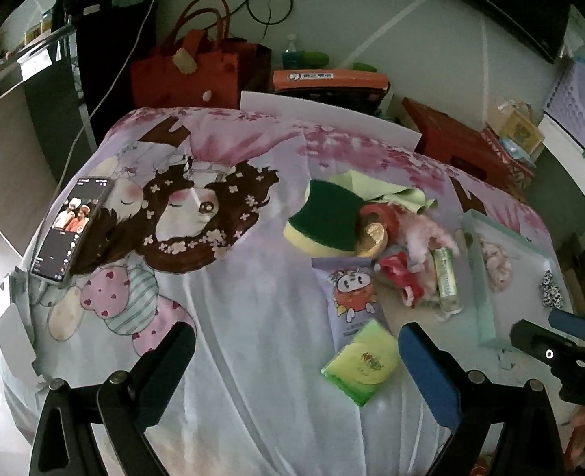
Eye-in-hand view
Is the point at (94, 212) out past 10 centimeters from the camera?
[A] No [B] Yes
[B]

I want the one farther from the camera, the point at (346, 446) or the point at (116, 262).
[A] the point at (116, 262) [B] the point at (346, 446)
[A]

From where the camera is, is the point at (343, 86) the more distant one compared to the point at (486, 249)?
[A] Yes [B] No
[A]

